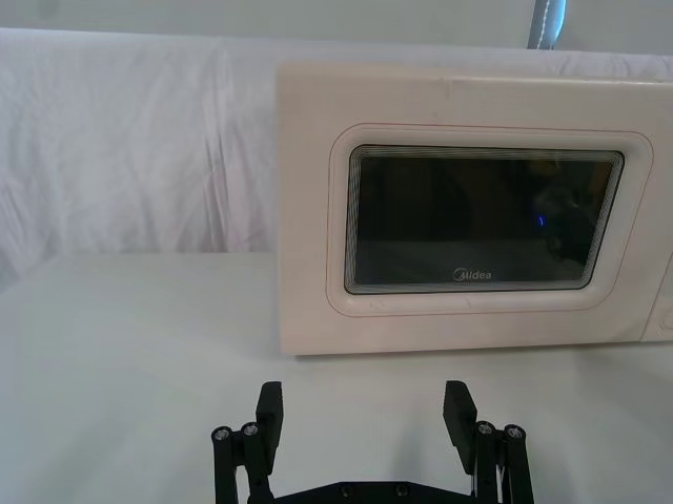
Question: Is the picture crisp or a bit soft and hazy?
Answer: A bit soft and hazy

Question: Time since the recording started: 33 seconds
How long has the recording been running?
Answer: 33 seconds

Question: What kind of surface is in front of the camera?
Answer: It is a plain, smooth white surface, like a tabletop.

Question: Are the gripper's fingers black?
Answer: Yes, the gripper's fingers are black.

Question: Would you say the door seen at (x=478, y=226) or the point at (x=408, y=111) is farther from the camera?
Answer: the door seen at (x=478, y=226)

